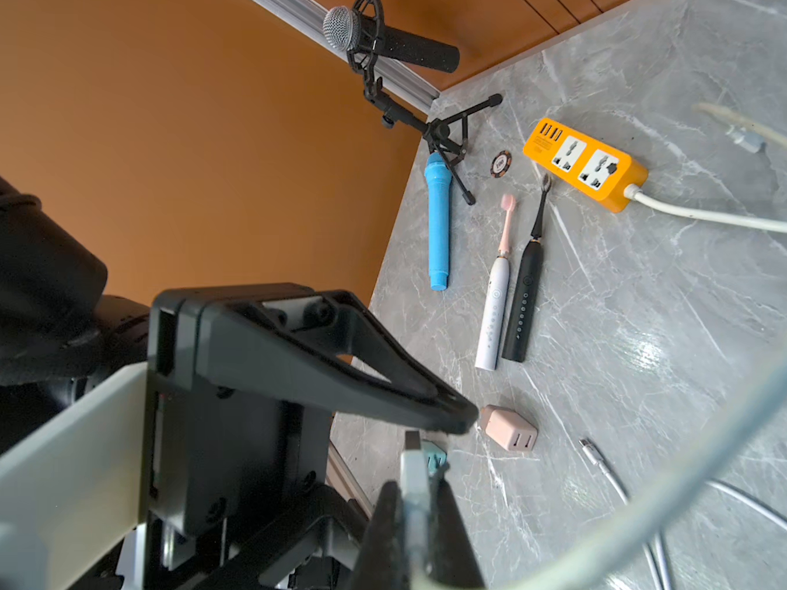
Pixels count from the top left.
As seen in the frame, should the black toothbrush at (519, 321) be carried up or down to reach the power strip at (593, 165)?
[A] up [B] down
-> [A]
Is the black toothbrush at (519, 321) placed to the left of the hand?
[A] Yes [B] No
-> [B]
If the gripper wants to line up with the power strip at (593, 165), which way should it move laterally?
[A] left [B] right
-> [B]
